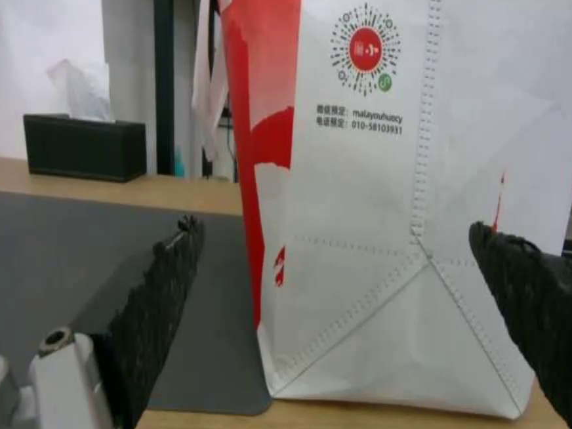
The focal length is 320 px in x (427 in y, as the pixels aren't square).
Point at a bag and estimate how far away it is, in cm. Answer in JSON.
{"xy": [401, 119], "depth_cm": 20.7}
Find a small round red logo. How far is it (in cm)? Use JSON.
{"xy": [365, 47], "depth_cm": 20.5}
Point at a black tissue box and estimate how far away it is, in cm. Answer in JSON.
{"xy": [65, 145], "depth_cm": 70.1}
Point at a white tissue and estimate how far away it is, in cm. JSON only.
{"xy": [82, 83], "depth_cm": 71.7}
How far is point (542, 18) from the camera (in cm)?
19.6
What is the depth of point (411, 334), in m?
0.220
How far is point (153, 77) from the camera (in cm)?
99.8
